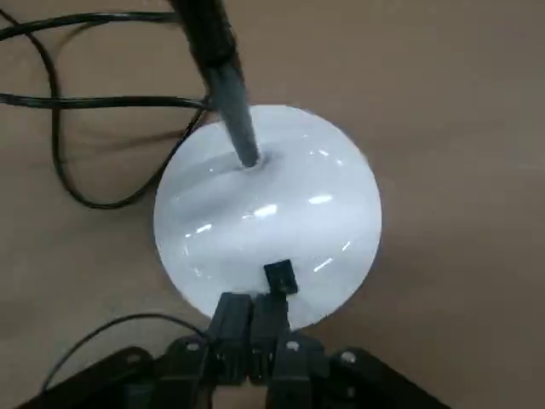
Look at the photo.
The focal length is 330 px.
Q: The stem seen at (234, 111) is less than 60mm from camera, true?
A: No
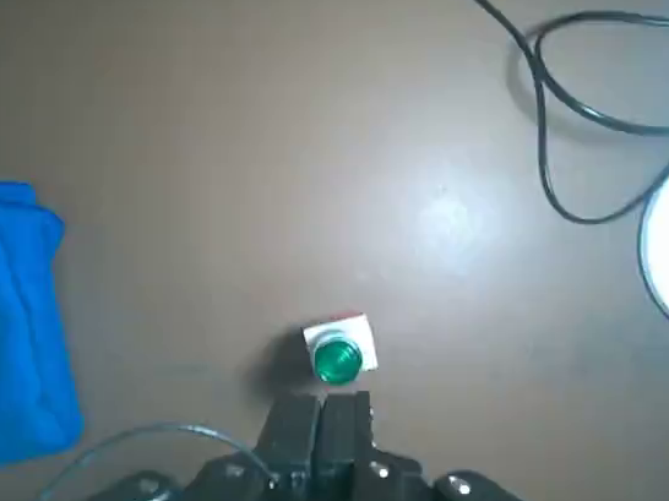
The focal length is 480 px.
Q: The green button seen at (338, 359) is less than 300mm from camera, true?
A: Yes
